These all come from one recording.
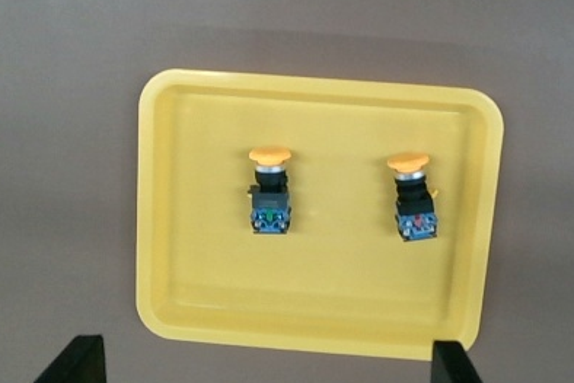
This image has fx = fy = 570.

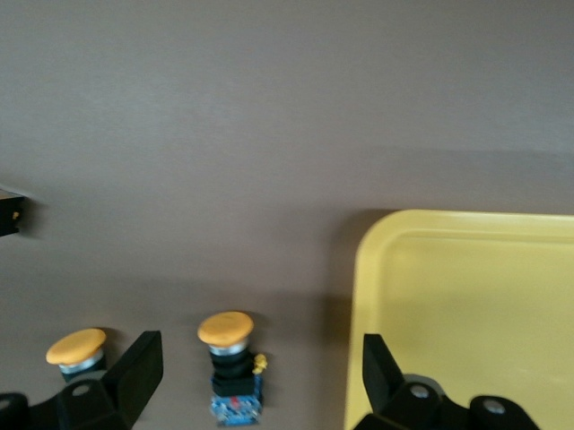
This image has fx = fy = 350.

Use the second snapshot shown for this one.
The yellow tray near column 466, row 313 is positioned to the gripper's right.
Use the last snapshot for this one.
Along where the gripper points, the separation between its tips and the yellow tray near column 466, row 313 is 9cm.
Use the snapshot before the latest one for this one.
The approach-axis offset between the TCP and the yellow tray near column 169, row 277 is 40cm.
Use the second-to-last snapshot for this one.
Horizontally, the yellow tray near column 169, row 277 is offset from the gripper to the left.
